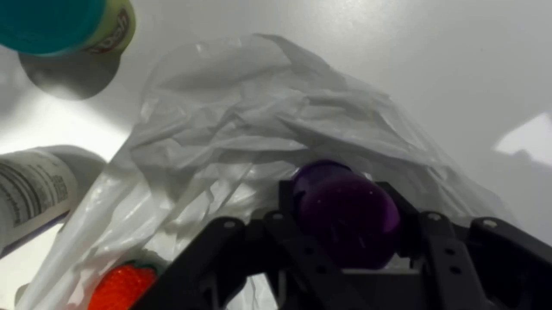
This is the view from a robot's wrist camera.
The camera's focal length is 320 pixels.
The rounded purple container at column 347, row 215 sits 13.1cm from the camera.
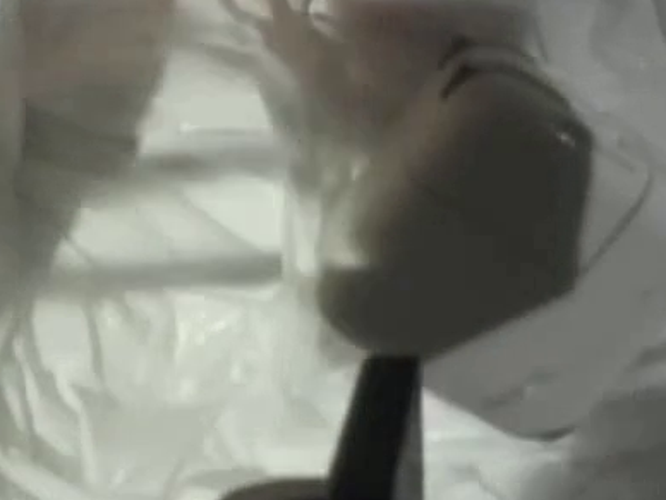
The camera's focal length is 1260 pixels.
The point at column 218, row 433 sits 20.5cm from the camera.
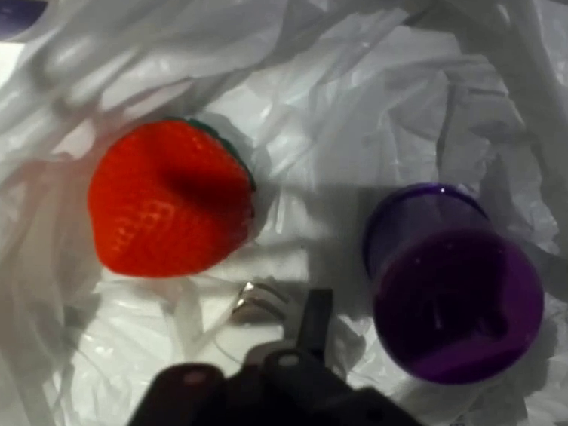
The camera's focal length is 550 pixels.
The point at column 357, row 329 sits 19.1cm from the camera.
